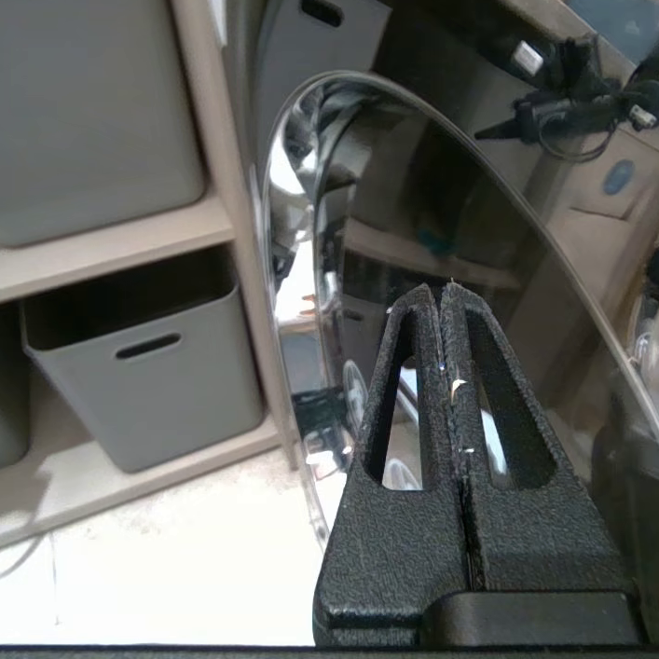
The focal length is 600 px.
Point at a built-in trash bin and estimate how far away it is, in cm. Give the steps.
Pixel: (135, 334)
Opposite edges: (59, 391), (247, 337)
Size in the image = √((247 − 59)² + (391 − 337)²) = 196 px
Actual size ≈ 23.8 cm
Depth = focal length × actual size / size in the image = 600 × 23.8 / 196 = 72.9 cm
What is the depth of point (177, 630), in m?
0.793
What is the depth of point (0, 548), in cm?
86.8
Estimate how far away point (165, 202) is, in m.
0.680
